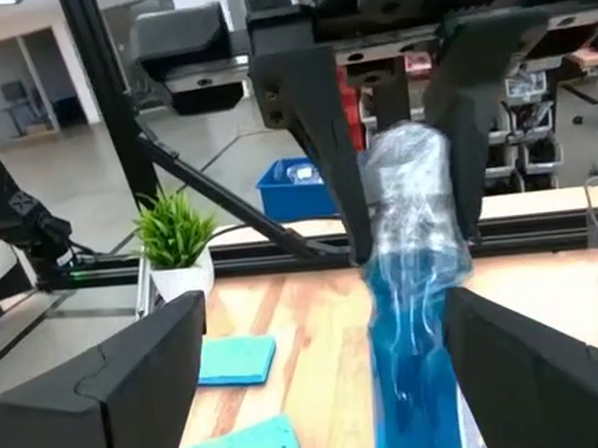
Operator: How far off is the bottle from whoever took this picture in cm? Just the number.
Robot: 14.4
